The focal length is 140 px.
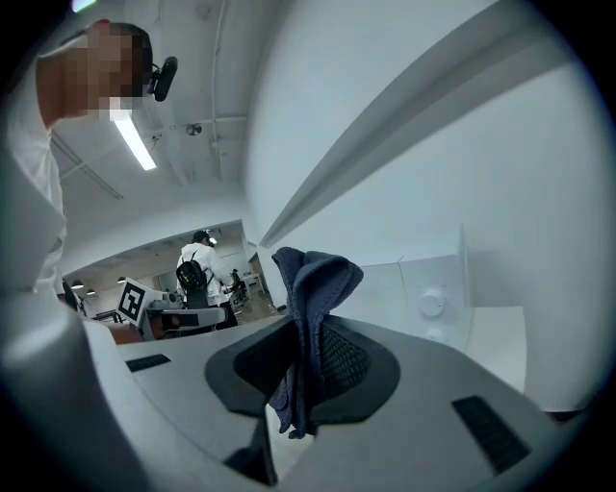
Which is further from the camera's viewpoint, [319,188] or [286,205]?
[286,205]

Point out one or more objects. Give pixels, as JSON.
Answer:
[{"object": "cloth", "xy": [313, 278]}]

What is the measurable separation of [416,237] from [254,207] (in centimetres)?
234.2

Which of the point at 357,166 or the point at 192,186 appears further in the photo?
the point at 192,186

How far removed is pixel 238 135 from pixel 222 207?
1.519 m

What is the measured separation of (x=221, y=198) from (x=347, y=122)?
10.407ft

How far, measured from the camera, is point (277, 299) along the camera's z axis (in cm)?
291.4

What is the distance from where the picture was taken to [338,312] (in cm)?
40.9

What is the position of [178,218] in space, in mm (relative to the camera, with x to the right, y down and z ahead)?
(-2643, -517, 2377)

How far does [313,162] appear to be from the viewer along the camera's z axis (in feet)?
2.393

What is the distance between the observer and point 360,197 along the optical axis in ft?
2.418

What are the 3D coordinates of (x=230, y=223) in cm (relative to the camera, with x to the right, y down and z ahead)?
(-169.0, -44.7, 295.3)

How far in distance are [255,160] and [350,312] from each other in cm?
197.2

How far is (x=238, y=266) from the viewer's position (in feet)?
15.018

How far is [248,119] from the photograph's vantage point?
1560mm

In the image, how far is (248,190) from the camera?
7.999ft

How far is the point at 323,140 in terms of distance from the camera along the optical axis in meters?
0.610

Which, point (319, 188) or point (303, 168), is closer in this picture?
point (303, 168)
